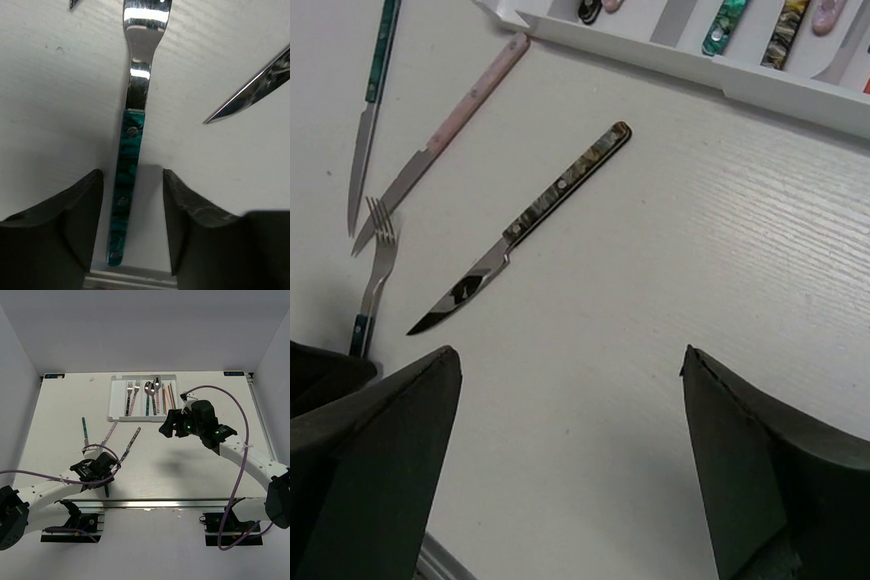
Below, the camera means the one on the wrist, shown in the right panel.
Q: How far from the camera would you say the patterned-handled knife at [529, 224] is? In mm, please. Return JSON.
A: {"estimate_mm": 342}
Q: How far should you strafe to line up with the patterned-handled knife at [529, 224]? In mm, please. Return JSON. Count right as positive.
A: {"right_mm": -38}
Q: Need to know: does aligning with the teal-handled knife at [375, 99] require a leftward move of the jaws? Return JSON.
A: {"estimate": true}
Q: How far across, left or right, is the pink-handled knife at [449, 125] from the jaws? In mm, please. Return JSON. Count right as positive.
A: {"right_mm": -108}
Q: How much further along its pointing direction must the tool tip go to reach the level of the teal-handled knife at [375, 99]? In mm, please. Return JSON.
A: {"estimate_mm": 325}
